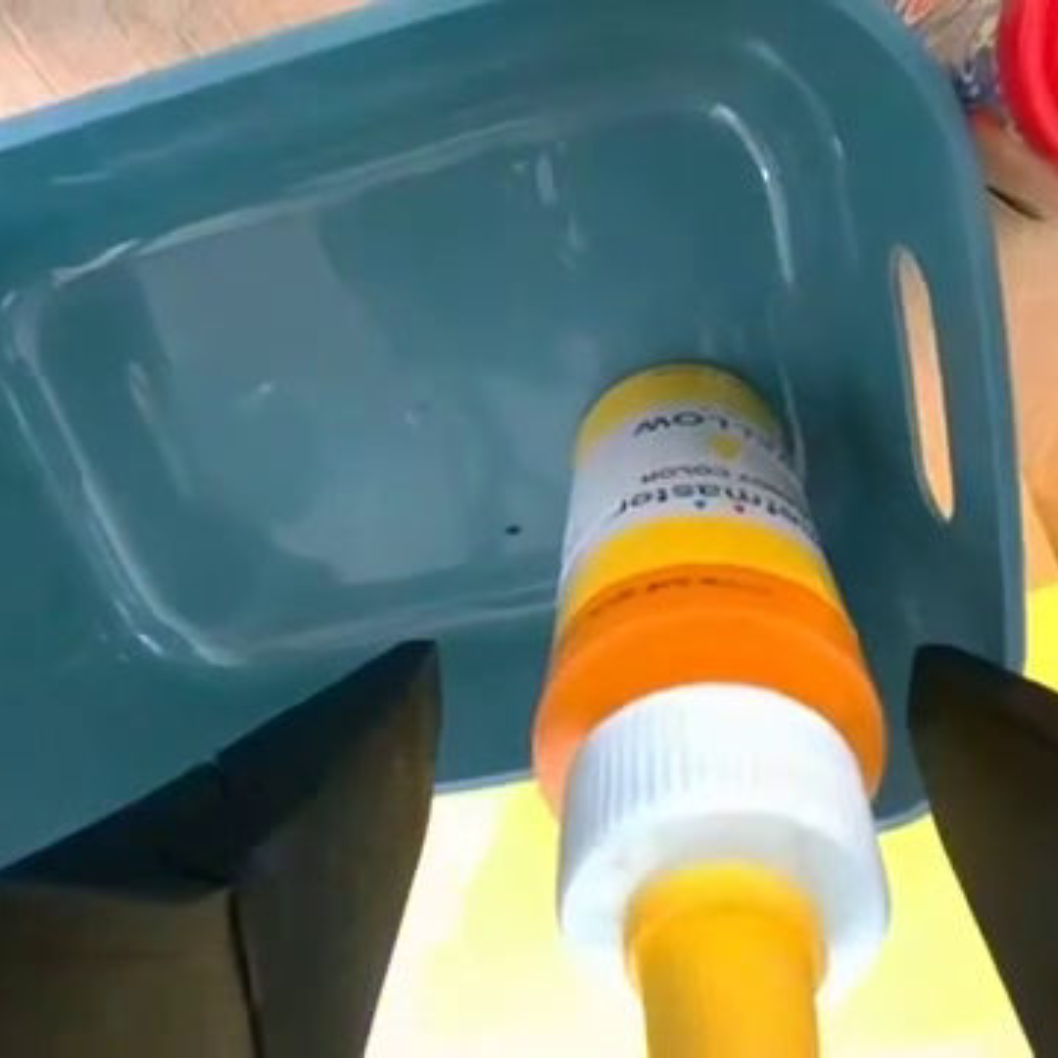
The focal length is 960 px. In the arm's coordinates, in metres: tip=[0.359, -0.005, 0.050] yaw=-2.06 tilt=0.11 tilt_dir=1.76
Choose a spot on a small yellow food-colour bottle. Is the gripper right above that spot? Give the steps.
Small yellow food-colour bottle: at (706, 721)
Going straight down, the gripper lands at: (687, 687)
Offset right in the picture ≈ 0.001 m
Offset up in the picture ≈ 0.014 m (as if seen from straight overhead; perspective puts the point's pixel below the landing spot)
Picture right, in the arm's axes = (cos(yaw), sin(yaw)) = (cos(-2.06), sin(-2.06)) = (-0.470, -0.883)
Picture up, in the arm's axes = (-sin(yaw), cos(yaw)) = (0.883, -0.470)
Move = offset right × picture right + offset up × picture up = 0.001 × (-0.470, -0.883) + 0.014 × (0.883, -0.470) = (0.012, -0.007) m
Target = tip + move = (0.359, -0.005) + (0.012, -0.007) = (0.371, -0.012) m
Length of the move = √(0.012² + (-0.007)²) = 0.014 m
Lined up (within 0.02 m)? 0.014 < 0.02, so yes
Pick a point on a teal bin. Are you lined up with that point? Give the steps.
Teal bin: at (177, 348)
Going straight down, the gripper lands at: (687, 687)
Offset right in the picture ≈ -0.085 m
Offset up in the picture ≈ 0.023 m
Picture right, in the arm's axes = (cos(yaw), sin(yaw)) = (cos(-2.06), sin(-2.06)) = (-0.470, -0.883)
Picture up, in the arm's axes = (-sin(yaw), cos(yaw)) = (0.883, -0.470)
Move = offset right × picture right + offset up × picture up = -0.085 × (-0.470, -0.883) + 0.023 × (0.883, -0.470) = (0.060, 0.064) m
Target = tip + move = (0.359, -0.005) + (0.060, 0.064) = (0.419, 0.059) m
Length of the move = √(0.060² + 0.064²) = 0.088 m
Lined up (within 0.02 m)? 0.088 ≥ 0.02, so no
